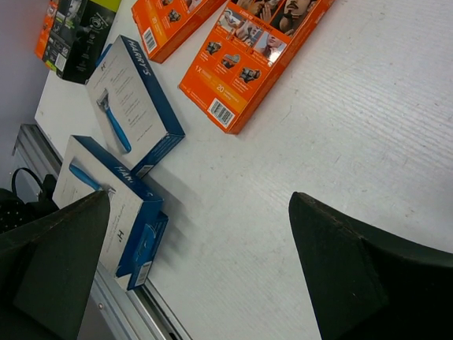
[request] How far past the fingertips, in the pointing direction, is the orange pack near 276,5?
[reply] 22.8 cm
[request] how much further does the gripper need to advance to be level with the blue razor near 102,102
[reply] 28.5 cm
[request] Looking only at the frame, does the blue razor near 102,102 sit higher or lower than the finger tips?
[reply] higher
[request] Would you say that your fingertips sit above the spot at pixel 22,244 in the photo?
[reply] yes
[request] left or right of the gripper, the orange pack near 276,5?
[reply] right
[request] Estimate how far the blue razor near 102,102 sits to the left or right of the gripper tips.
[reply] 14.6 cm to the left
